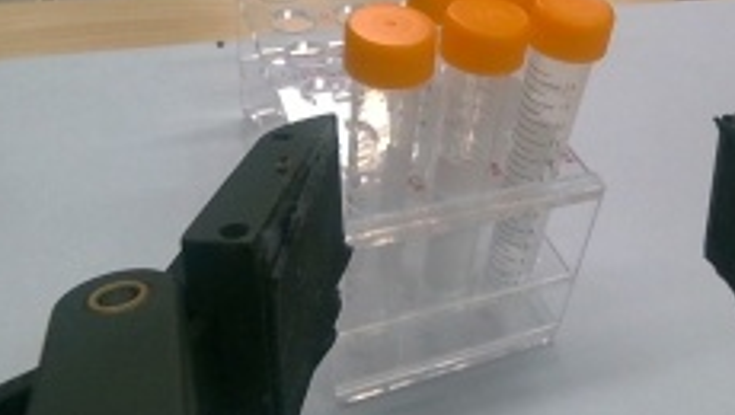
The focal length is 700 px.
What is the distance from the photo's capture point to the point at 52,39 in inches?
15.97

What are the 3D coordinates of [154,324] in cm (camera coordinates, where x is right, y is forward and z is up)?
(-1.9, 6.8, -1.1)

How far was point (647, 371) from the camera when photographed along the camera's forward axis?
23.2cm

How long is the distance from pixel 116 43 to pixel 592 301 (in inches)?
11.77

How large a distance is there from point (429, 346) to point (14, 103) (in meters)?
0.22

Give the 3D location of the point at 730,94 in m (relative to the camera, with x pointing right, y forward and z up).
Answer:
(0.201, 0.360, 0.063)

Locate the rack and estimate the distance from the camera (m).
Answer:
[468,253], 0.203 m

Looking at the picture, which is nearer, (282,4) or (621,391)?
(621,391)

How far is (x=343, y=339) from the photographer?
21.4 centimetres

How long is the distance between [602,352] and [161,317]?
0.20 m

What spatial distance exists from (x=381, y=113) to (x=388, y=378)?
9.7 centimetres

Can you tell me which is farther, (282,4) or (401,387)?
(282,4)

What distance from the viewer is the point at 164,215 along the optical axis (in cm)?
27.9

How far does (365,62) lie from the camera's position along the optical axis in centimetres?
15.4

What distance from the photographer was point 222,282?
7.4 cm

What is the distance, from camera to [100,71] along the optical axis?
1.147 ft

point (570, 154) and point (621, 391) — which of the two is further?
point (621, 391)

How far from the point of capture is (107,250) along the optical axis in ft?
0.87
